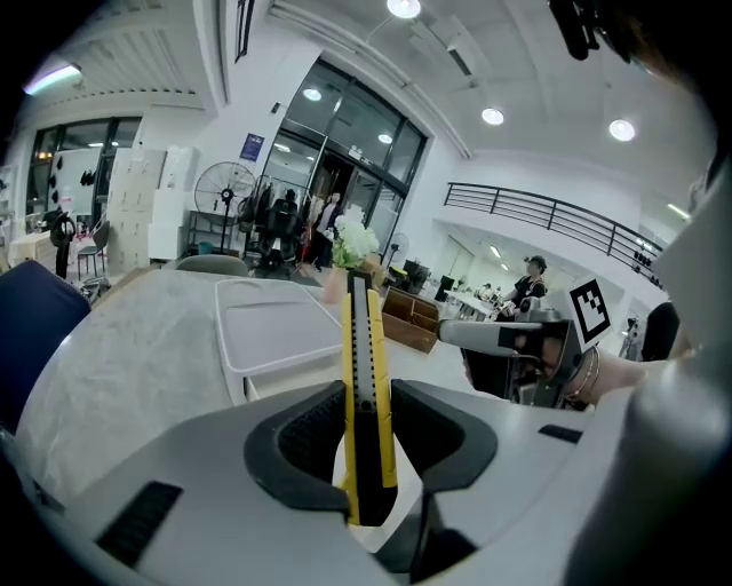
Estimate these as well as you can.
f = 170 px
<question>distance from camera to pixel (418, 180), in metres?</question>
<answer>4.05</answer>
<question>How much distance separates the camera from the yellow-and-black utility knife, in metres? If something is missing from the image, reply 'skip'.</question>
<answer>0.11</answer>
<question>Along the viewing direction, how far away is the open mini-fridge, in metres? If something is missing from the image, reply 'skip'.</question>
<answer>skip</answer>
<question>Is pixel (485, 261) more distant from the camera than 2m? Answer yes or no.</question>
<answer>yes</answer>
